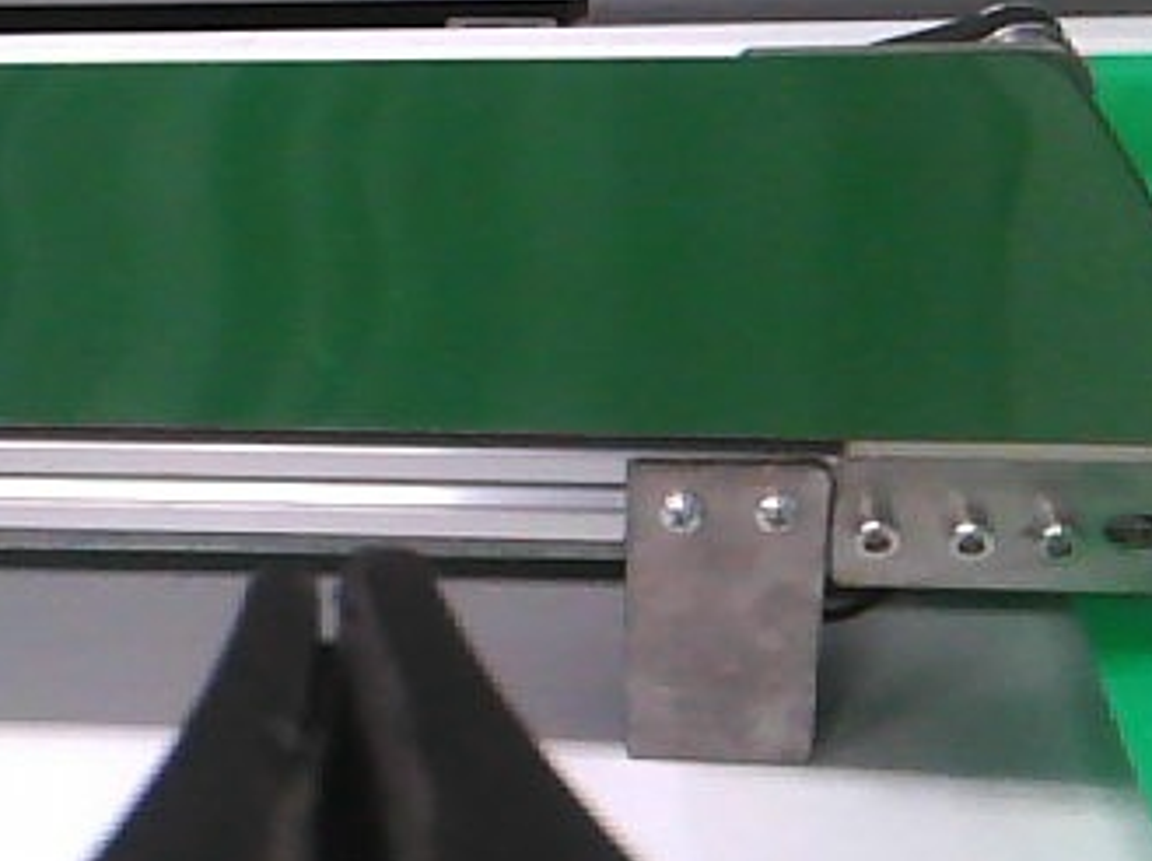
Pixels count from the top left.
Would the metal bracket at x=726, y=533 go between two walls 0.7 inches apart? Format: JSON
Answer: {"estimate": false}
Can you tell how far the metal bracket at x=726, y=533 is from the camera in inches? A rough figure will do. Format: JSON
Answer: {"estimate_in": 11}
